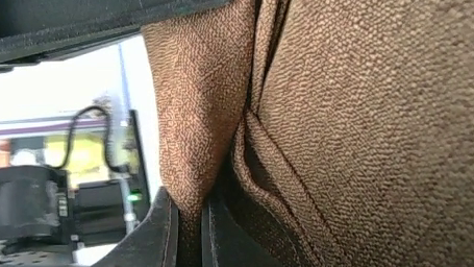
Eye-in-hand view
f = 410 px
[INFO] the cloth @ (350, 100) distance from fingertips: 7 cm
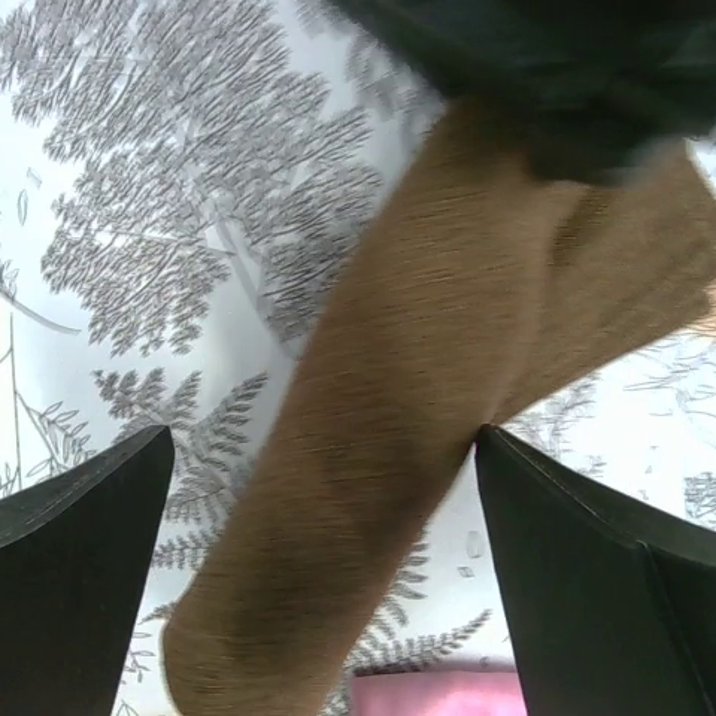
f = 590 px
[INFO] the floral table cover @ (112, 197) distance from fingertips: 10 cm
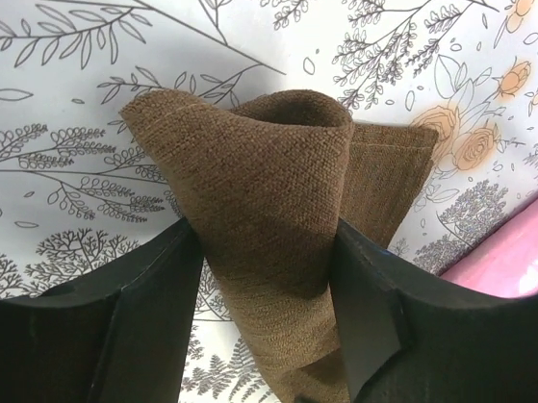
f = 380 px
[INFO] the curled napkin @ (264, 174) distance from fingertips: 5 cm
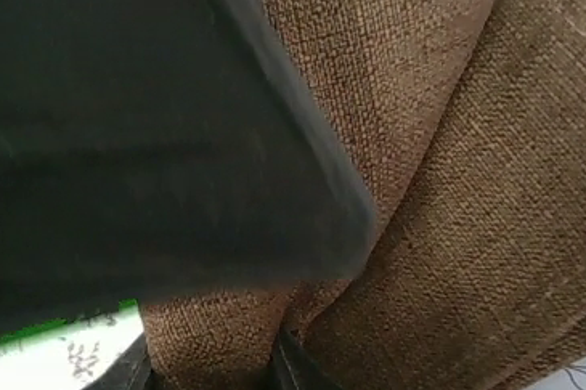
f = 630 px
[INFO] the brown napkin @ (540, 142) distance from fingertips: 8 cm
